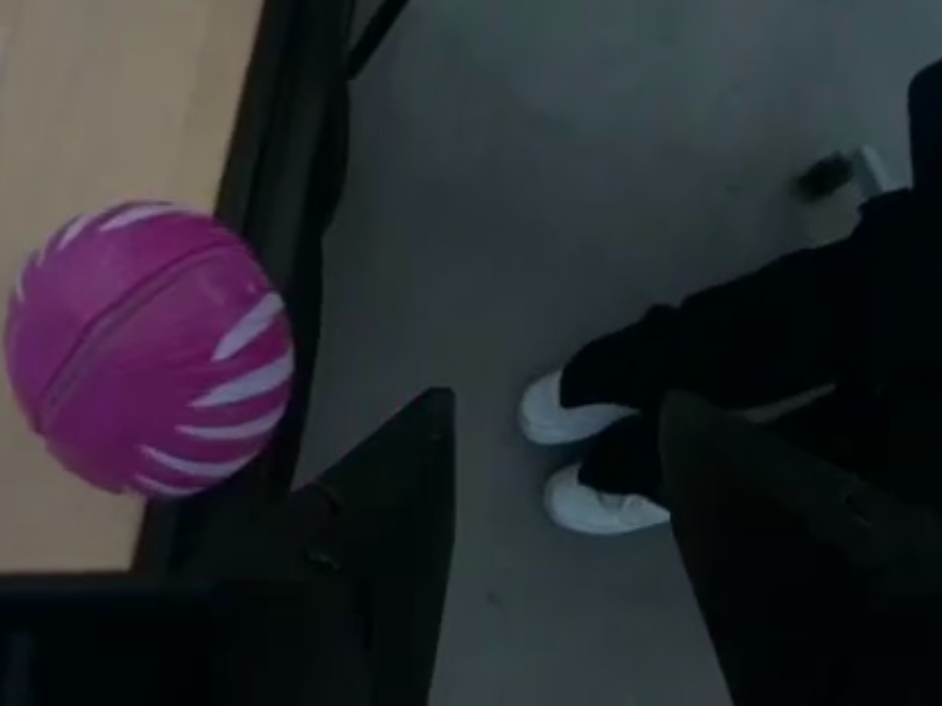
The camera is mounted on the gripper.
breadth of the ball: 49 mm.
